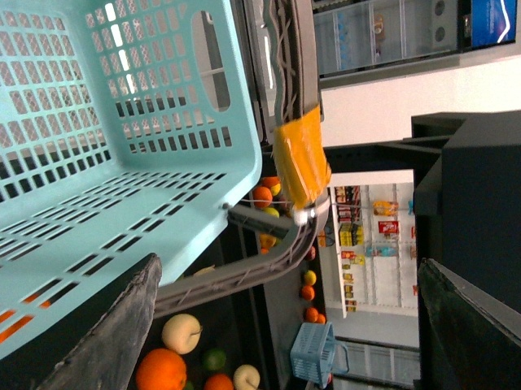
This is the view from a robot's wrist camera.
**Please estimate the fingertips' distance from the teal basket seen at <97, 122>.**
The gap is 38.8 centimetres.

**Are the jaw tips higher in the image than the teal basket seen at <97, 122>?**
No.

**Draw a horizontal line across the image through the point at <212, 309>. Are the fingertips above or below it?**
In the image, the fingertips are above the point at <212, 309>.

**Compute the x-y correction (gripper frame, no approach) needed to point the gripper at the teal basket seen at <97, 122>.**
Move 21.2 centimetres to the left and 5.0 centimetres down.

